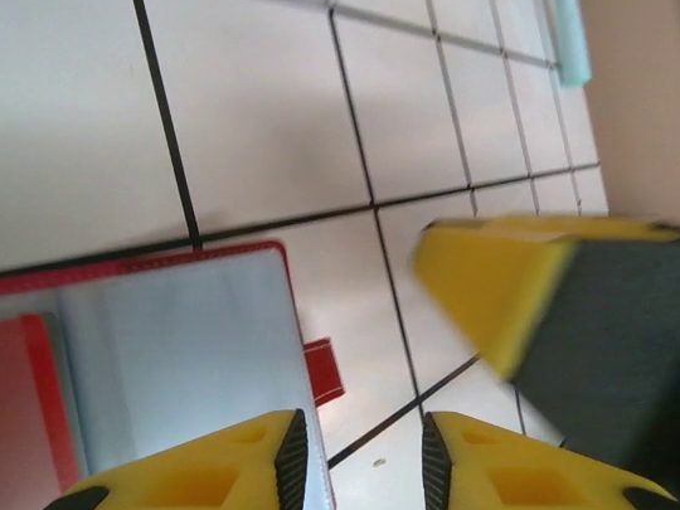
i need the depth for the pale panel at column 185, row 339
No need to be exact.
15 cm
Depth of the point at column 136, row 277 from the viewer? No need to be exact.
15 cm
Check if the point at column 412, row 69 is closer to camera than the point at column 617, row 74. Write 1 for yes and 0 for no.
1
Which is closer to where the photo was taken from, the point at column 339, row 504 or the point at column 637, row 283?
the point at column 637, row 283
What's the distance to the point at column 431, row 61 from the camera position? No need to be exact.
30 cm
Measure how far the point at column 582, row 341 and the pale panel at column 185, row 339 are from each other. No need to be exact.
11 cm
